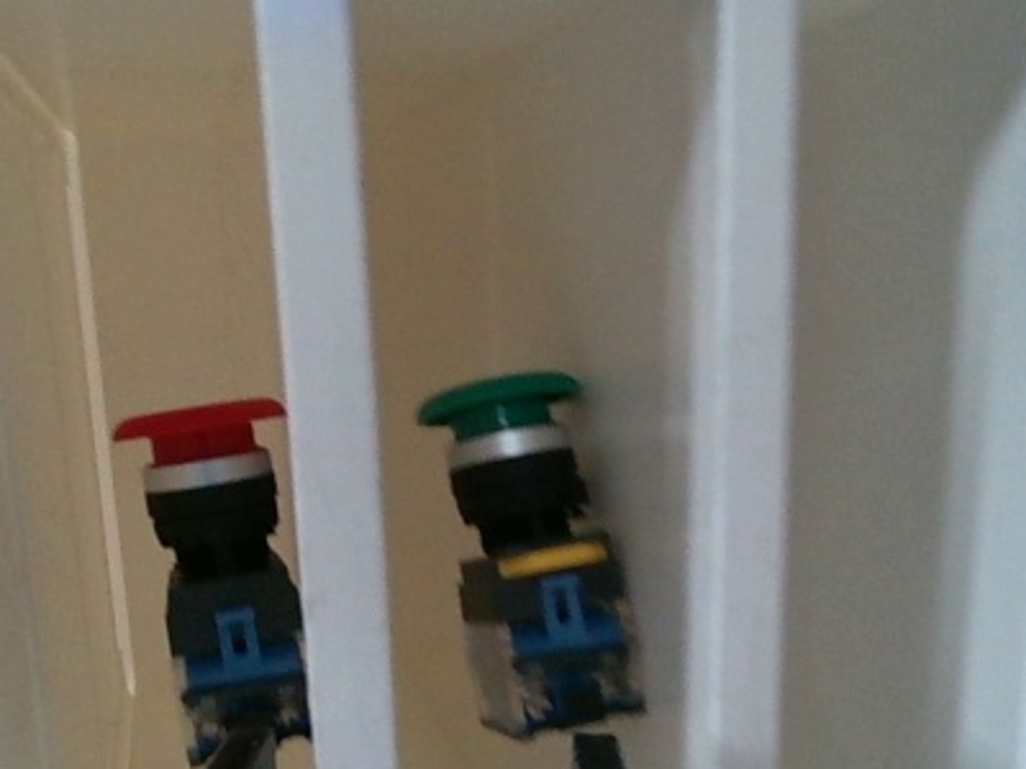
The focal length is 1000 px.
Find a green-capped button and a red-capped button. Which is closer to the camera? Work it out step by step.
Green-capped button: at (514, 401), depth ≈ 22.1 cm
Red-capped button: at (191, 434), depth ≈ 19.8 cm
Compare the depths: 19.8 < 22.1
Answer: red-capped button
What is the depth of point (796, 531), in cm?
25.8
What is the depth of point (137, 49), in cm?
25.5
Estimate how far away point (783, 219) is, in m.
0.152
